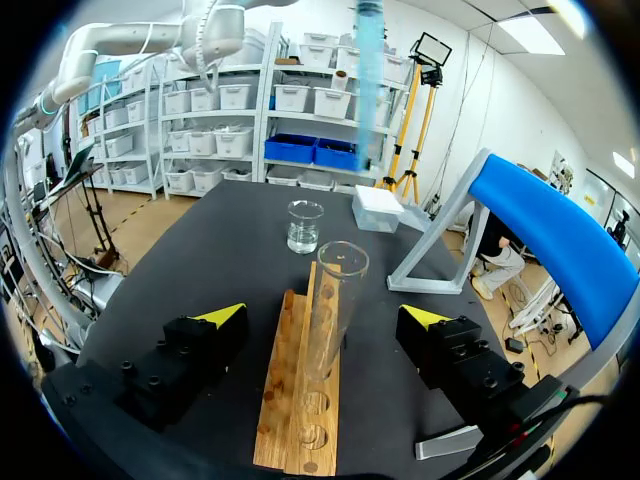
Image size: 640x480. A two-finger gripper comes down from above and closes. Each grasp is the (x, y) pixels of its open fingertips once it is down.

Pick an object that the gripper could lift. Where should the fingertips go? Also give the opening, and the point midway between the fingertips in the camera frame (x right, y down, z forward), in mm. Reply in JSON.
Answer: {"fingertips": [[281, 220], [326, 226]], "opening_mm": 84, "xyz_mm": [-38, -19, 391]}

